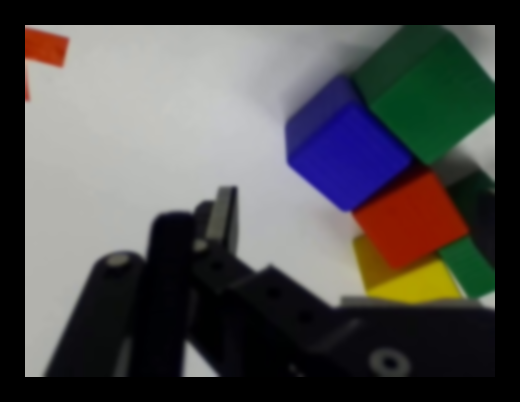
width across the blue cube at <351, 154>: 6 centimetres.
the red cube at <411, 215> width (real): 5 centimetres.
